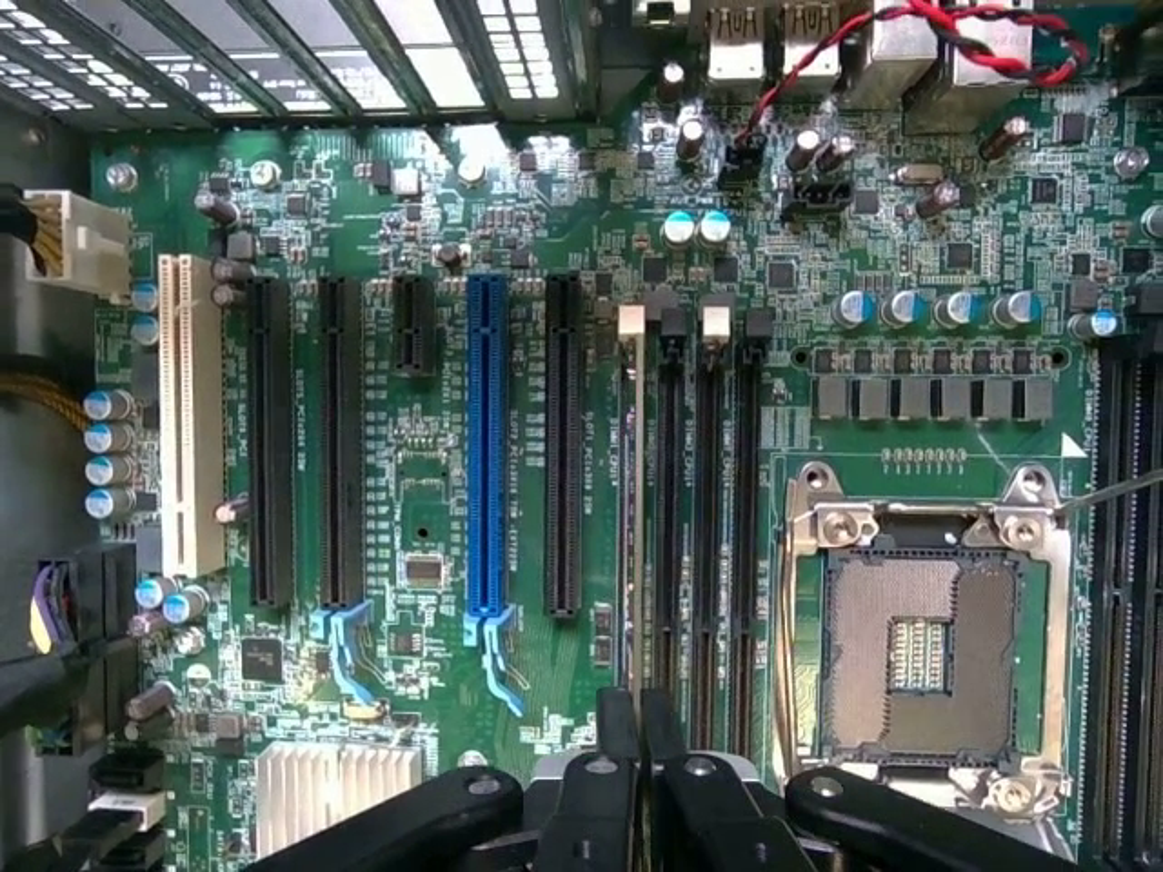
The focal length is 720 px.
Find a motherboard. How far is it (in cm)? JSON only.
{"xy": [515, 422], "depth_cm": 19.8}
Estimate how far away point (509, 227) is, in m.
0.196
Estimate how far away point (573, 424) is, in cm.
19.3
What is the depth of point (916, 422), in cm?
19.0
